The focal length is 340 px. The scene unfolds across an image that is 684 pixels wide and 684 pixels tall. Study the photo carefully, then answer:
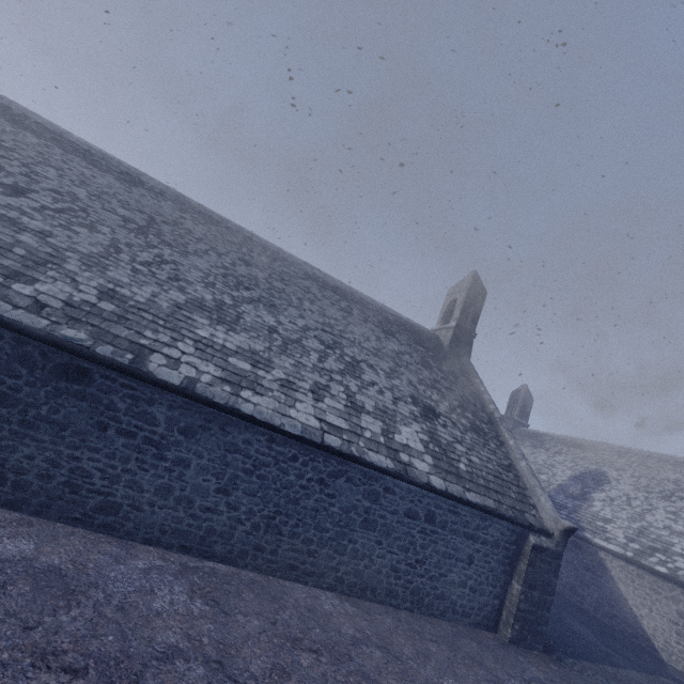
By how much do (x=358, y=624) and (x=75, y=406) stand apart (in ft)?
22.2

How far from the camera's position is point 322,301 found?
12727 mm

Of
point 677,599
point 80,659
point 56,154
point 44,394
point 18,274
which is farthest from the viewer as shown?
point 677,599

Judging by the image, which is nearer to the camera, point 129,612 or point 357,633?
point 129,612

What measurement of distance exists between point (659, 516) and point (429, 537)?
15561 mm

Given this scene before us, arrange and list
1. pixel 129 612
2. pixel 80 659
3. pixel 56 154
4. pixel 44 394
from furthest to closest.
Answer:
pixel 56 154 > pixel 44 394 > pixel 129 612 > pixel 80 659

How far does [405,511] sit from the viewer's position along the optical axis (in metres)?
8.31

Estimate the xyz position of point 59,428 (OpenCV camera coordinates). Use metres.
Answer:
(-5.03, 1.53, 6.09)

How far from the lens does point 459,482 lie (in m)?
9.10

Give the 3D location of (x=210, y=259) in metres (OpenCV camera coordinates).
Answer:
(-4.17, -2.61, 10.80)

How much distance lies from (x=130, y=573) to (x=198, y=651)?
1.80m

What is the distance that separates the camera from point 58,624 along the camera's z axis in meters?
4.05

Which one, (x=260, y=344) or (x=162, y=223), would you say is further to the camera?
(x=162, y=223)

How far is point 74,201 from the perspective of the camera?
9.34 metres

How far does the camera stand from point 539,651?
8.93 meters

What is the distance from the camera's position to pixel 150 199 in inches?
469

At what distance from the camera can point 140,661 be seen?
4.03 m

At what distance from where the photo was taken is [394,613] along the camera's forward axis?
7723 mm

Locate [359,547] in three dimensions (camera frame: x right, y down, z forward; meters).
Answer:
(0.40, 4.71, 7.84)

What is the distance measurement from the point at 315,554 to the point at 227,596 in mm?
2152

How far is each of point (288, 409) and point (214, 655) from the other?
4.17 meters

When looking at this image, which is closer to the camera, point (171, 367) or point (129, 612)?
point (129, 612)

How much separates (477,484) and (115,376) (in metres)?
9.17
